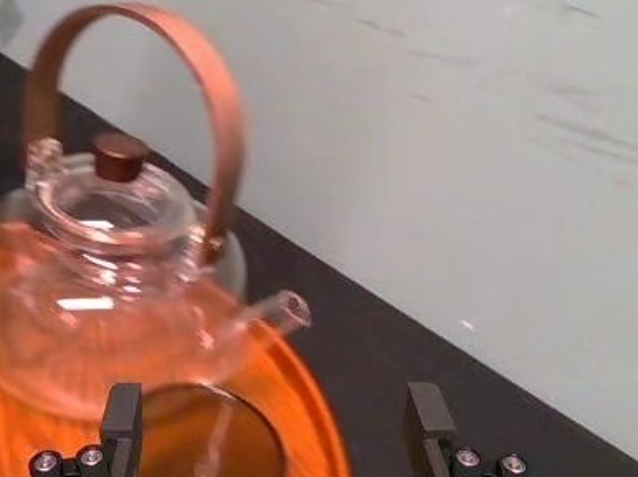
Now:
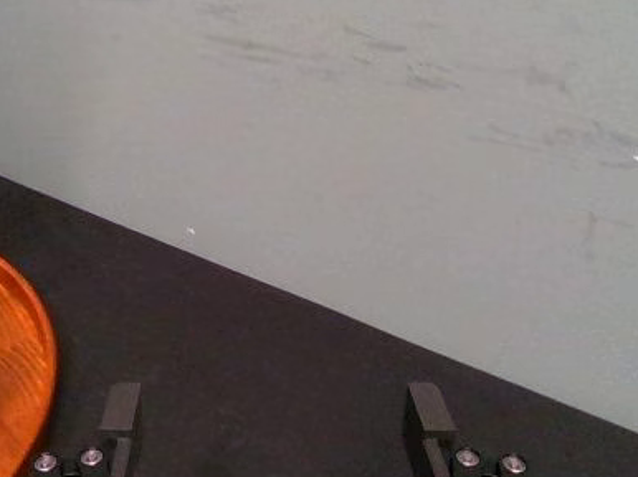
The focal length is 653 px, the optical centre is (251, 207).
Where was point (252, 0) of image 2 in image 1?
[616, 84]
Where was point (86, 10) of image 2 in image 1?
[392, 64]
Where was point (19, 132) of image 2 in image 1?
[283, 177]
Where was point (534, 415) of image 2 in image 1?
out of view
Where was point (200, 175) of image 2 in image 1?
[495, 269]
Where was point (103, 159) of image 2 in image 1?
[376, 225]
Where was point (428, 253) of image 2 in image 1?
out of view
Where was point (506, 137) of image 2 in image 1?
out of view
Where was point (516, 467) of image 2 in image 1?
on the gripper
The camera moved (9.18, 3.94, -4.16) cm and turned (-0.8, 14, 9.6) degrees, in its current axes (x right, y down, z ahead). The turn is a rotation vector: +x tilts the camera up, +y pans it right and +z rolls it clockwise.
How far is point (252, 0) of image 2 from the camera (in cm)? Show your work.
In image 1: (616, 84)
Lens distortion: small
Corrected for the turn = (616, 84) rotated by (0.8, -14, -9.6) degrees = (407, 45)
Disparity in x = 407 - 252 = 155 px
Pixels from centre = 407 - 251 = 156 px
Depth = (focal length × move right - pixels from centre × move ahead) / disparity = (653 × 9.18 - 156 × (-4.16)) / 155 = (5994.54 - (-648.96)) / 155 = 6643.5 / 155 = 42.9 cm
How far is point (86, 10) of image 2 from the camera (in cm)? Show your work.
In image 1: (392, 64)
Lens distortion: small
Corrected for the turn = (392, 64) rotated by (0.8, -14, -9.6) degrees = (205, 49)
Disparity in x = 205 - 86 = 119 px
Pixels from centre = 205 - 251 = -46 px
Depth = (focal length × move right - pixels from centre × move ahead) / disparity = (653 × 9.18 - (-46) × (-4.16)) / 119 = (5994.54 - 191.36) / 119 = 5803.18 / 119 = 48.8 cm
